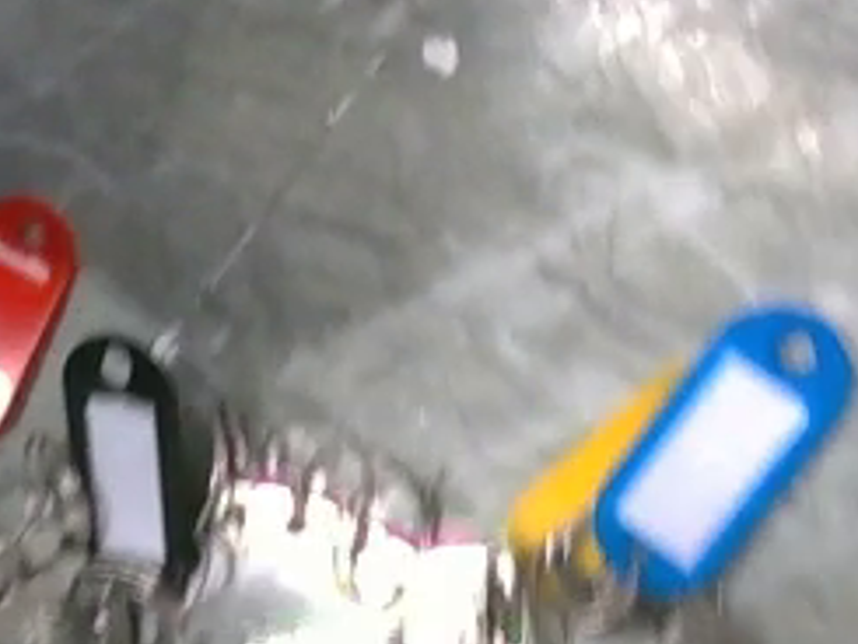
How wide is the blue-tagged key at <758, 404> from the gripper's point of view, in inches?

0.9 inches.

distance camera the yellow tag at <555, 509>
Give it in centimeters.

22.4 centimeters.

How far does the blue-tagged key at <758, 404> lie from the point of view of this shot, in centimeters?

20.8 centimeters.

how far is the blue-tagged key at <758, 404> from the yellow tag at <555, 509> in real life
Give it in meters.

0.036 meters.

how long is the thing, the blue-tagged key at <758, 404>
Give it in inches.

1.9 inches.

